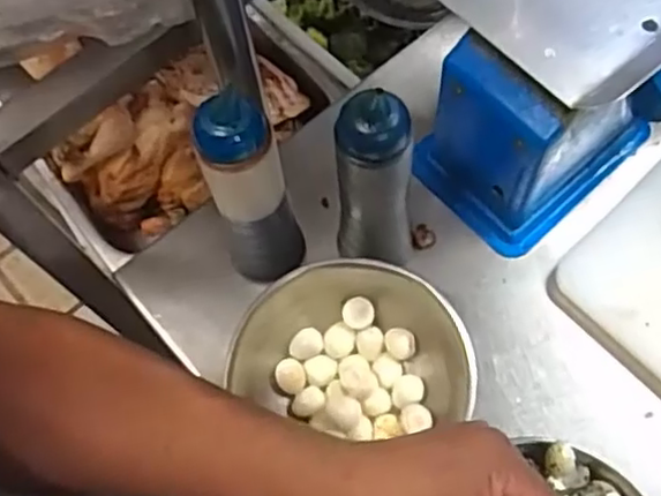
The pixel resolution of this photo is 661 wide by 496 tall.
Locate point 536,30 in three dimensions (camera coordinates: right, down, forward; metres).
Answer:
(0.133, -0.140, 0.459)

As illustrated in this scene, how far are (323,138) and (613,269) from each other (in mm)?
283

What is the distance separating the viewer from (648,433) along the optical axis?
56.8 cm

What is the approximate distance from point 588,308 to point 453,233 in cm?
12.7

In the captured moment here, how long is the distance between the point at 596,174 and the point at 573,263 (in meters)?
0.086

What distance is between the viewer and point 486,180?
0.633 m

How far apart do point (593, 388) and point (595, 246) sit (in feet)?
0.384

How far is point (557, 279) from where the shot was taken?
61.7 centimetres

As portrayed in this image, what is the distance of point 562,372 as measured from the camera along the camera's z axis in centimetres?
59.2

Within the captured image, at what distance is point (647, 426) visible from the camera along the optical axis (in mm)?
570

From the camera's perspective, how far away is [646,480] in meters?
0.557

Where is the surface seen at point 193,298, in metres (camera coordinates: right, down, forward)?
(-0.112, 0.039, 0.638)

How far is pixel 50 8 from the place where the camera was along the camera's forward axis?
0.445 meters

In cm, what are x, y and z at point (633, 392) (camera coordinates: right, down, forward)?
(23.8, 11.1, 57.9)

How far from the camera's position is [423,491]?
1.272ft

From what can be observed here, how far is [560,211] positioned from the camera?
63.3 cm
